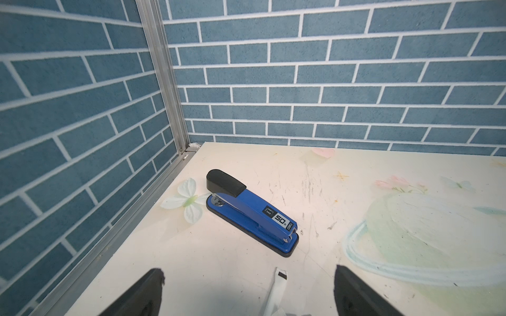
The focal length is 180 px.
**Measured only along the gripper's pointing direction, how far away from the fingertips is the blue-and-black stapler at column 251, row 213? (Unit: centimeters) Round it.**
12 cm

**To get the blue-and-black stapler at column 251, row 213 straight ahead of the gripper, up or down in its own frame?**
down

